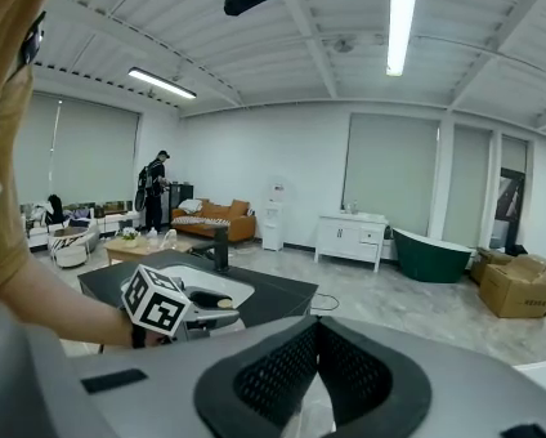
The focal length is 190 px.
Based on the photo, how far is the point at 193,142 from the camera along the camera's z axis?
4475mm

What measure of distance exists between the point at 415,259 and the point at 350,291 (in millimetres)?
1060

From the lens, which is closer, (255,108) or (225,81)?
(225,81)

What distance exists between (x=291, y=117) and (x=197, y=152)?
2.34m

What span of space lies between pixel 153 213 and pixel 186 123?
2290 millimetres

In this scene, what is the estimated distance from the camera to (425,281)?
2.05 meters

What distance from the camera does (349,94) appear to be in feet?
8.66

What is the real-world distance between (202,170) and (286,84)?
2.56 meters

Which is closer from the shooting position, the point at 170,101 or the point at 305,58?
the point at 305,58

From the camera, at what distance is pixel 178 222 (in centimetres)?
391.9

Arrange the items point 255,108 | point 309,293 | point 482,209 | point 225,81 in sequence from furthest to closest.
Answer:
point 255,108, point 225,81, point 482,209, point 309,293

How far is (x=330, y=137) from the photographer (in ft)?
10.18

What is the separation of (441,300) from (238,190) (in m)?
3.84

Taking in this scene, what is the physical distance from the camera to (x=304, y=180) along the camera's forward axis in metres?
3.37

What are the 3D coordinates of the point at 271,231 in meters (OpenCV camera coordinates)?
(-0.037, 0.211, 3.408)

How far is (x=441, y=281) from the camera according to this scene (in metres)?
1.96

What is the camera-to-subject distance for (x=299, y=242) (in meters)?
3.51

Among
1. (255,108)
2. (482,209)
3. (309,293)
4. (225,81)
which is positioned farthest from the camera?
(255,108)

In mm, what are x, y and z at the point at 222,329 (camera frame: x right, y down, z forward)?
(-106, 211, 355)

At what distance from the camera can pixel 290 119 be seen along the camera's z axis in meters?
3.38

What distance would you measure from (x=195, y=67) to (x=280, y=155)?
2002 millimetres

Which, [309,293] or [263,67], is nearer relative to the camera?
[309,293]

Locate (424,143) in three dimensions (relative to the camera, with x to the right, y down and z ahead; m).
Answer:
(2.381, -1.277, 2.436)
